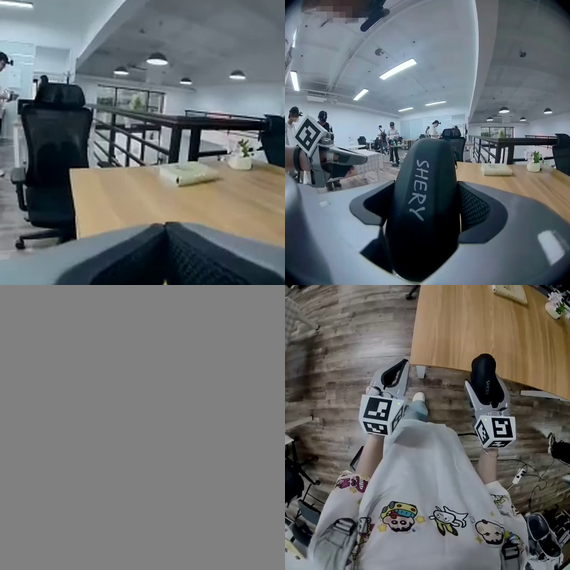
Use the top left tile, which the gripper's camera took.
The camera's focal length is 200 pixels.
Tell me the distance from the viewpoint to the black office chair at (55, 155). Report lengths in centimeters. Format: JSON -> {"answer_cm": 143.4}
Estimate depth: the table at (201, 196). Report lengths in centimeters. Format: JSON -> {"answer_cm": 70.4}
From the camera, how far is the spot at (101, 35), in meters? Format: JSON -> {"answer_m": 3.189}
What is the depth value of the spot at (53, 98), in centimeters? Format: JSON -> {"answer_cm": 139.4}
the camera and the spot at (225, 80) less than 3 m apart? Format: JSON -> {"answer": false}
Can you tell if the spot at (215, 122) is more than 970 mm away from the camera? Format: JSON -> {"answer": true}
